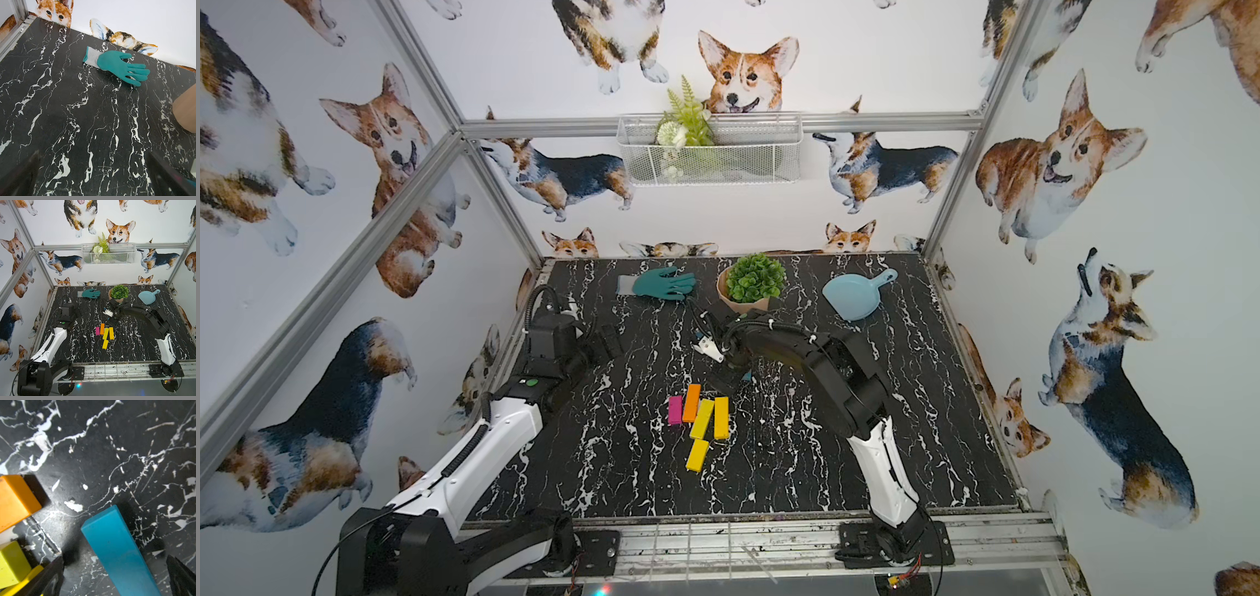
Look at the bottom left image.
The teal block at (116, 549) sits 79 millimeters from the camera.
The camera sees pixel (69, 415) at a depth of 81 millimeters.
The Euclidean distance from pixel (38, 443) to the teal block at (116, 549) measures 91 millimeters.
